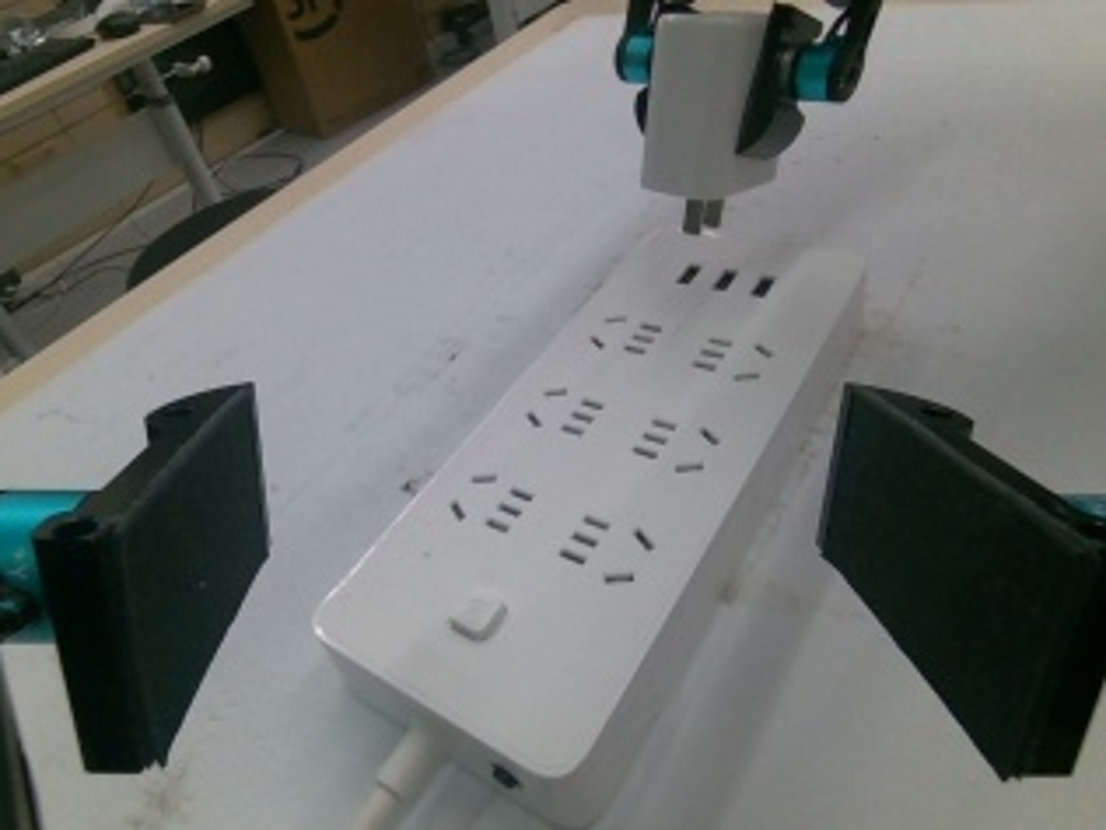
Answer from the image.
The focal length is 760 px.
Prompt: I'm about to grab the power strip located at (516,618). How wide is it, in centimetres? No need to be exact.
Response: Around 9 centimetres.

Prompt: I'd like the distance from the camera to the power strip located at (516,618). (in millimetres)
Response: Around 194 millimetres.

